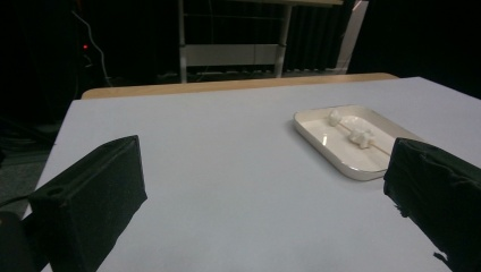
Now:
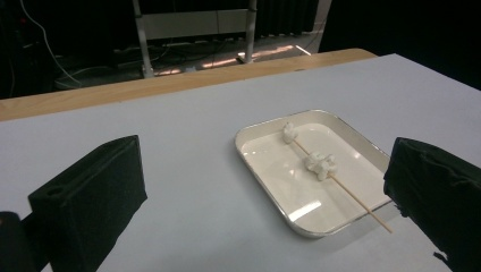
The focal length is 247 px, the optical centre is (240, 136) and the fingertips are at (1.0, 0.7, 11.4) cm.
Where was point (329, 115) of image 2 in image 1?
[365, 109]
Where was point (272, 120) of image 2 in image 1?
[320, 109]
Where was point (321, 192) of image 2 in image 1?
[364, 156]
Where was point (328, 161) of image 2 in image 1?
[369, 132]
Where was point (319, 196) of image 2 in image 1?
[362, 158]
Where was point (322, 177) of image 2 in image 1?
[364, 145]
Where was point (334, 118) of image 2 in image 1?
[369, 111]
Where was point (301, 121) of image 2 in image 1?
[342, 113]
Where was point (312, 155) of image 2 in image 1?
[355, 130]
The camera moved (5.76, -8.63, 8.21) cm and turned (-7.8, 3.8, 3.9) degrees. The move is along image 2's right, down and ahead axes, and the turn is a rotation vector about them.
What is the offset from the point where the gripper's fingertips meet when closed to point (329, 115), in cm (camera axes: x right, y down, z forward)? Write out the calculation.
Same point in image 1: (365, 109)
Lens distortion: small
Corrected for the turn = (365, 109) rotated by (7.8, -3.8, -3.9) degrees = (345, 68)
Disparity in y = 68 − 115 = -47 px
Pixels from centre = 68 − 136 = -68 px
Depth = (focal length × move down − pixels from centre × move ahead) / disparity = (247 × (-8.63) − (-68) × 8.21) / (-47) = (-2131.61 − (-558.28)) / (-47) = -1573.33 / (-47) = 33.5 cm
Right of the camera = (x − centre x) × depth / focal length = (329 − 240) × 33.5 / 247 = 12.1 cm
Down from the camera = (y − centre y) × depth / focal length = (115 − 136) × 33.5 / 247 = -2.8 cm
Offset = (right, down, depth) − fingertips = (12.1, -2.8, 33.5) − (1.0, 0.7, 11.4) = (11.1, -3.5, 22.1) cm
If I closed now, would that point be between the fingertips? no
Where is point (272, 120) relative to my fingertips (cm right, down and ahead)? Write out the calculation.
Same point in image 1: (320, 109)
Lens distortion: small
Corrected for the turn = (320, 109) rotated by (7.8, -3.8, -3.9) degrees = (301, 70)
Disparity in y = 70 − 120 = -50 px
Pixels from centre = 70 − 136 = -66 px
Depth = (focal length × move down − pixels from centre × move ahead) / disparity = (247 × (-8.63) − (-66) × 8.21) / (-50) = (-2131.61 − (-541.86)) / (-50) = -1589.75 / (-50) = 31.8 cm
Right of the camera = (x − centre x) × depth / focal length = (272 − 240) × 31.8 / 247 = 4.1 cm
Down from the camera = (y − centre y) × depth / focal length = (120 − 136) × 31.8 / 247 = -2.1 cm
Offset = (right, down, depth) − fingertips = (4.1, -2.1, 31.8) − (1.0, 0.7, 11.4) = (3.1, -2.8, 20.4) cm
If I closed now, would that point be between the fingertips? no
